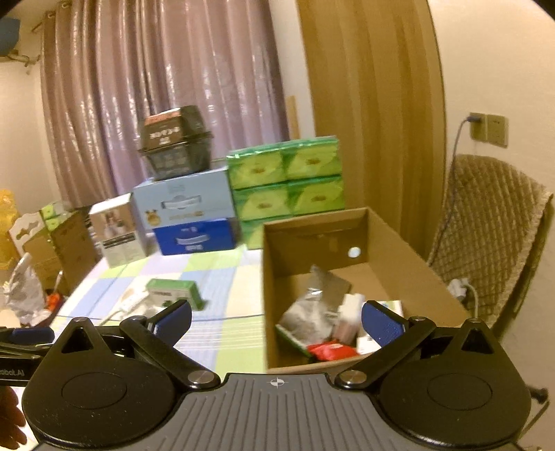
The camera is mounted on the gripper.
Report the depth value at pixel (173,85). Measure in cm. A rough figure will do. approx. 133 cm
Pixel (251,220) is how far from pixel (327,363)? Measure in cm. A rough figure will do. approx. 48 cm
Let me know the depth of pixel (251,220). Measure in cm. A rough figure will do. approx. 65 cm
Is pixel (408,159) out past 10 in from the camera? yep
